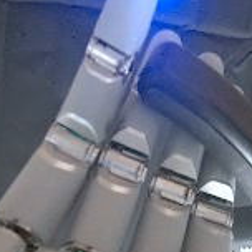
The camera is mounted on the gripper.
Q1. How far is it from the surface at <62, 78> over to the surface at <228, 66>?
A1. The distance is about 248 millimeters.

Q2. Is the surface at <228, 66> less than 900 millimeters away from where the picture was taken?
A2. yes

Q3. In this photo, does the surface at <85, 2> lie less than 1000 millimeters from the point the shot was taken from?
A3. yes

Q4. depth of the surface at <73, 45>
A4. 585 millimeters, roughly.

